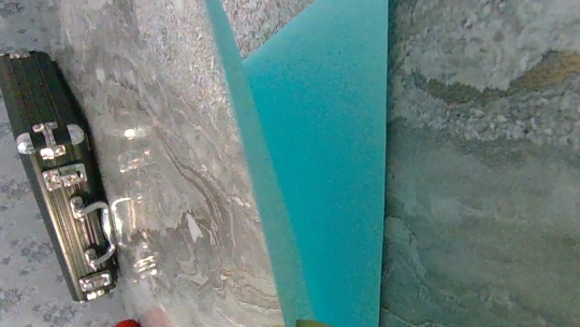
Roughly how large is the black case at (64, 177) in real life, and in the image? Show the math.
Real size ≈ 34.0 cm
Edges: (28, 52), (98, 296)
Size in the image = √((98 − 28)² + (296 − 52)²) = 254 px
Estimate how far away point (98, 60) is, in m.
0.337
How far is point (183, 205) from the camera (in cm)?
25.7
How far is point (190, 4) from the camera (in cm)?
16.8
